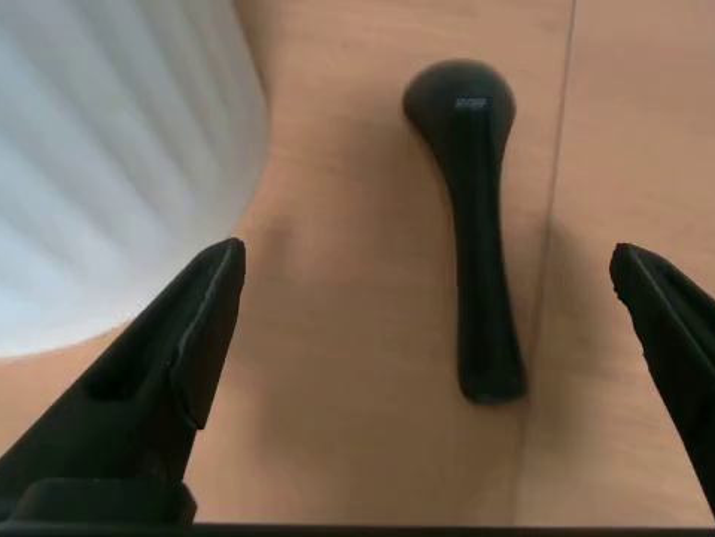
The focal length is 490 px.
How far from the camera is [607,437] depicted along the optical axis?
156 millimetres

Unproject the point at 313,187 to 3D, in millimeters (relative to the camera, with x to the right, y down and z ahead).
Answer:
(-18, -34, 205)

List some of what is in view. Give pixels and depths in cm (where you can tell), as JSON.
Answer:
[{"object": "black spoon", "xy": [471, 224], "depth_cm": 17.9}, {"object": "holder", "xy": [70, 164]}]

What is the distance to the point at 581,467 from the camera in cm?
15.2

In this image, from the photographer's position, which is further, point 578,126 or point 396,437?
point 578,126

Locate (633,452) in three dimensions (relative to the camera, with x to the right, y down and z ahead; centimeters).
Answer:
(9.2, 6.1, 15.3)

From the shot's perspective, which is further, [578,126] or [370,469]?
[578,126]

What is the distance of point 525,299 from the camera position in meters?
0.182

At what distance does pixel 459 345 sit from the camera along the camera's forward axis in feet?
0.557

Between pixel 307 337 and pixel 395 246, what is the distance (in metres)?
0.050

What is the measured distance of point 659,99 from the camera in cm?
23.3

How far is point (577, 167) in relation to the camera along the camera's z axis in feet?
0.703

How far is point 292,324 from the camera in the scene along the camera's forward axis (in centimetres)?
18.2

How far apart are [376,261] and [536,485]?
0.097 m

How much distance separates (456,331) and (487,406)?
2.9 centimetres

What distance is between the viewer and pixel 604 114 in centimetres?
23.0
